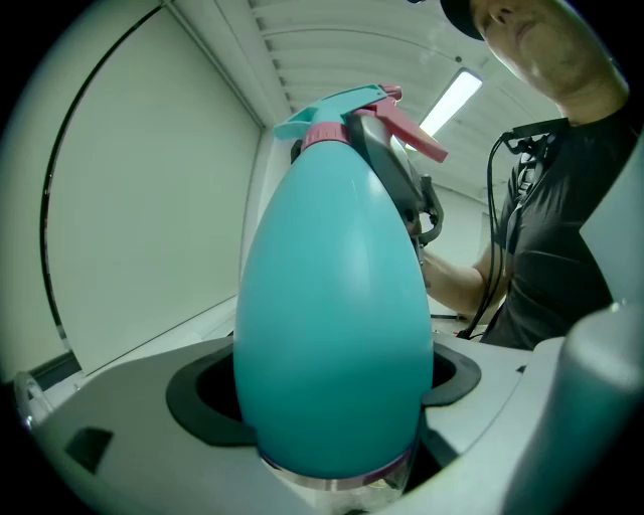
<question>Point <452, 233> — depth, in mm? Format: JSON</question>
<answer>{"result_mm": 2506}</answer>
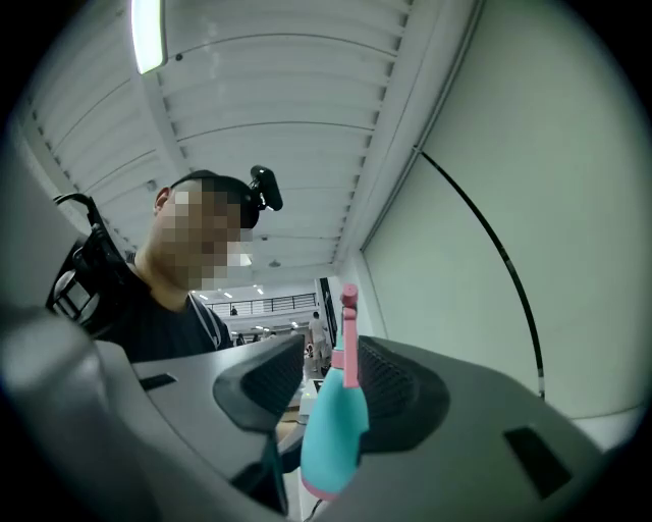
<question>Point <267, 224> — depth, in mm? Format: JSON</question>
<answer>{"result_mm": 2164}</answer>
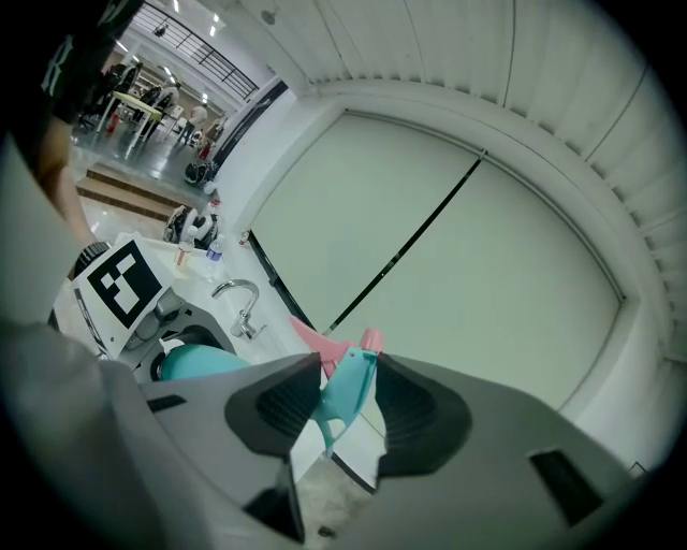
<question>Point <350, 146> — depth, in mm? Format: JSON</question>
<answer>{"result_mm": 1477}</answer>
